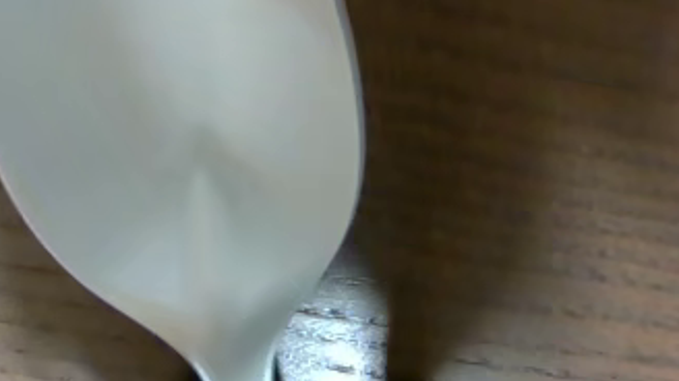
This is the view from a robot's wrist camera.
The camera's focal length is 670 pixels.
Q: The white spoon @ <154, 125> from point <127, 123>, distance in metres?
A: 0.003 metres
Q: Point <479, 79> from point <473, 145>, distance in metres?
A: 0.008 metres
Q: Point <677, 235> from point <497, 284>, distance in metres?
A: 0.023 metres
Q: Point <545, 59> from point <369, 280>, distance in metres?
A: 0.034 metres
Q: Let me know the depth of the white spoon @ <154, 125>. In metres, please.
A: 0.072 metres
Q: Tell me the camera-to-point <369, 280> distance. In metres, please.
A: 0.086 metres
